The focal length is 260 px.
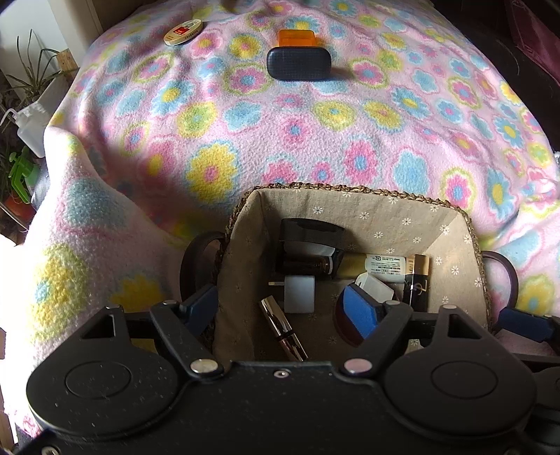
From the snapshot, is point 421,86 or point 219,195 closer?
point 219,195

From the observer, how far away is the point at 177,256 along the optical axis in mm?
181

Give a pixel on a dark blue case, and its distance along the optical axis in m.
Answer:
(299, 64), 0.292 m

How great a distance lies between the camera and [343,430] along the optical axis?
40 millimetres

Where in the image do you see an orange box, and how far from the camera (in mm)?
[296, 38], 325 mm

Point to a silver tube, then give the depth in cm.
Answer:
[281, 327], 23.2 cm

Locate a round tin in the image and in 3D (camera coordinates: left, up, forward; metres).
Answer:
(184, 32), at (0.167, 0.332, 0.328)

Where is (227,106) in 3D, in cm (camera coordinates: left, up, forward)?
(6.3, 14.0, 27.4)

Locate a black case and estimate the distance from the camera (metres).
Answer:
(308,241), 0.250 metres

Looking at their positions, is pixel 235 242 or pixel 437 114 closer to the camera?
pixel 235 242

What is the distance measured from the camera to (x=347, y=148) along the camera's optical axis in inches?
10.09

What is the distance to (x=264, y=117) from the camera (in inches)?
10.27

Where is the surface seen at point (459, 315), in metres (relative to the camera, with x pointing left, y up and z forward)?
(-0.067, -0.033, 0.078)

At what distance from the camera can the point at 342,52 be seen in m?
0.345

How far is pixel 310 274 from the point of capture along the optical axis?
26.1cm

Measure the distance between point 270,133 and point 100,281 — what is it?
208mm

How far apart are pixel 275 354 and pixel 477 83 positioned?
555mm

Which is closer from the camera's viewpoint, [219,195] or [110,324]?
[110,324]

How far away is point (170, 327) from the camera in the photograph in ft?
0.257

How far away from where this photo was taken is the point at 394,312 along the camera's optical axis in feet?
0.297

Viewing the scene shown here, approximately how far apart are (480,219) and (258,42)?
0.402 metres

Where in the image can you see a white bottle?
(29, 122)

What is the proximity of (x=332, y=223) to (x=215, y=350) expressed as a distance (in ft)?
0.522
